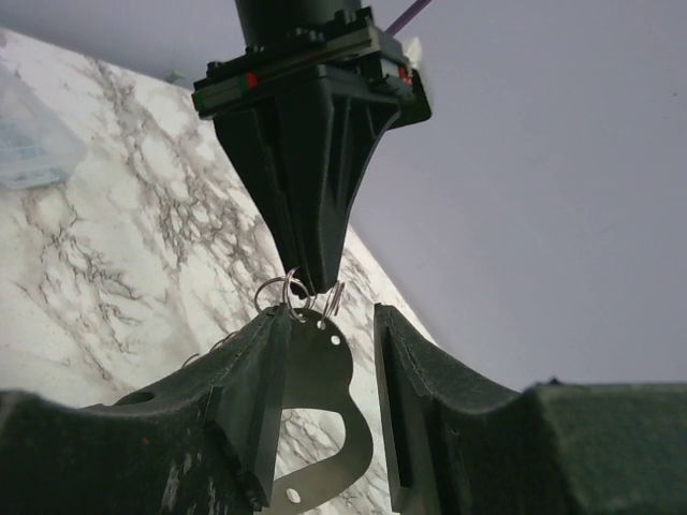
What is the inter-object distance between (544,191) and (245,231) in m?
0.453

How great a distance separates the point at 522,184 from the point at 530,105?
120mm

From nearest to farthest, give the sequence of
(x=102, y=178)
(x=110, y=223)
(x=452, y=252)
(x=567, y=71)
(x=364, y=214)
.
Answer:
(x=110, y=223), (x=102, y=178), (x=567, y=71), (x=452, y=252), (x=364, y=214)

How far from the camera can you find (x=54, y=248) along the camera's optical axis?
1.148 ft

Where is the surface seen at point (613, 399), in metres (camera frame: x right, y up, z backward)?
(0.020, -0.011, -0.032)

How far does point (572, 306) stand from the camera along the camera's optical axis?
2.092 ft

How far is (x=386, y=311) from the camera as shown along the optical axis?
0.436ft

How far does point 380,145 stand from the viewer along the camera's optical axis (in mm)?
782

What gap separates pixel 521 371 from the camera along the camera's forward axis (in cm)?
68.5

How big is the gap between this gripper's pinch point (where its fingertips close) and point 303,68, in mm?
91

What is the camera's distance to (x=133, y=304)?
36.8 cm

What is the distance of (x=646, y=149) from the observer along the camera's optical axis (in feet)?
1.880

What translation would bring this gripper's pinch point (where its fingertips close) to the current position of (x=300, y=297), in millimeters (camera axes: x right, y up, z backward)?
(-14, 4, -29)

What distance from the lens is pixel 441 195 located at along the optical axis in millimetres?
730

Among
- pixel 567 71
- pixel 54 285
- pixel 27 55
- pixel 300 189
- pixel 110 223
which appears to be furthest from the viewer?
pixel 567 71

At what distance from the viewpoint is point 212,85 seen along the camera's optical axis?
0.545 feet

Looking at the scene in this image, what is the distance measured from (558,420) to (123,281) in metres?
0.408

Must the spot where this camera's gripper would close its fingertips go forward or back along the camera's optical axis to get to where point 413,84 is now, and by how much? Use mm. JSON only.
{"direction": "forward", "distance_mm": 103}

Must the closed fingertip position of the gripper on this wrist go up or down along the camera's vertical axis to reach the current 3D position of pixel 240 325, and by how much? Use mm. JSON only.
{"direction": "down", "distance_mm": 49}

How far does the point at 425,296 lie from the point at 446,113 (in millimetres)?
320

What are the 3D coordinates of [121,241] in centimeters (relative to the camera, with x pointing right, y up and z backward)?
(-21.7, 1.8, -40.4)

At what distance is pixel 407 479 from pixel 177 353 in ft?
1.090

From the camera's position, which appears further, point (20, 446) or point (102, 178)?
point (102, 178)

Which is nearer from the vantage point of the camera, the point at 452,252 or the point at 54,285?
the point at 54,285

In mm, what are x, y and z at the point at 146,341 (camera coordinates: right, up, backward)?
(-169, -68, -353)

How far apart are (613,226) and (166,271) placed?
0.597 m

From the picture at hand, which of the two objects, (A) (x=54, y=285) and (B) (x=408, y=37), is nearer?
(A) (x=54, y=285)
